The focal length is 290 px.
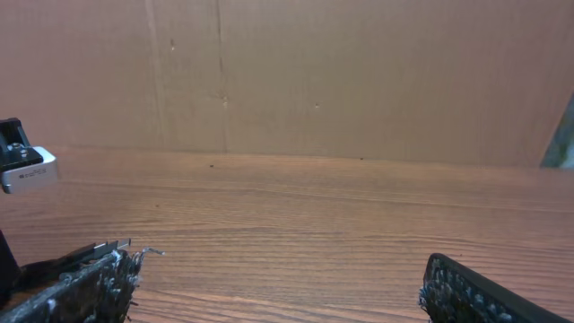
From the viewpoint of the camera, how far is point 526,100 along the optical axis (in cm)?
55.3

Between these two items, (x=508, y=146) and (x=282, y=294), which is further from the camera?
(x=508, y=146)

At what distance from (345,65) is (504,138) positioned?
35.8 cm

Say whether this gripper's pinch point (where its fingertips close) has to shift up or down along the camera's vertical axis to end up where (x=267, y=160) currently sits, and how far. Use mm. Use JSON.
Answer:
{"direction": "up", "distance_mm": 35}

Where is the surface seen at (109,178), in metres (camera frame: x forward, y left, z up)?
(0.541, 0.326, -0.035)

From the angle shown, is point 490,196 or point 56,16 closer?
point 490,196

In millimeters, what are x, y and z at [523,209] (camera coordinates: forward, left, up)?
(456, -378, -78)

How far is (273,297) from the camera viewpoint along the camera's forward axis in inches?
12.06

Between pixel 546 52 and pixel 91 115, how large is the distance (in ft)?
3.026

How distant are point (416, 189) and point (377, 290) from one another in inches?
9.96

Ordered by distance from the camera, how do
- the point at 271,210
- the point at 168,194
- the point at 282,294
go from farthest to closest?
the point at 168,194, the point at 271,210, the point at 282,294

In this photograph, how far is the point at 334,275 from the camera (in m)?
0.334

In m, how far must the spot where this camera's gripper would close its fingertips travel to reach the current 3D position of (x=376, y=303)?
0.254

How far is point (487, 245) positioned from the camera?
1.251 ft

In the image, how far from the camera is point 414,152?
61.7 centimetres

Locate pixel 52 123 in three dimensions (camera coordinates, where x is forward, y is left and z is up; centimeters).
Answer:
(67.1, 54.0, 8.5)

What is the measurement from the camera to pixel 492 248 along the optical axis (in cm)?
37.6

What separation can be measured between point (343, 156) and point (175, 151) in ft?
1.247

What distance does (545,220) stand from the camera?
1.415 ft

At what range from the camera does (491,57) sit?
0.529m

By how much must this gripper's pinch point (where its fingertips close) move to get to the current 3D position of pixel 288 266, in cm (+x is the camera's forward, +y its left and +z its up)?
(25.3, -0.5, -9.2)

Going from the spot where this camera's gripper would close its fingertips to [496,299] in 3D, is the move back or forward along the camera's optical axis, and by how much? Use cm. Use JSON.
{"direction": "back", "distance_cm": 3.1}

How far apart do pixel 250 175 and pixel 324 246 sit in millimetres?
229

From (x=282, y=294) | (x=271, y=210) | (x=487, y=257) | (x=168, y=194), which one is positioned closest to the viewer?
(x=282, y=294)

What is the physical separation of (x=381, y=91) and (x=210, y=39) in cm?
35.2

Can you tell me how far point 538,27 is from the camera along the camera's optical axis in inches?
19.78

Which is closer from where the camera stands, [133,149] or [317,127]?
[317,127]
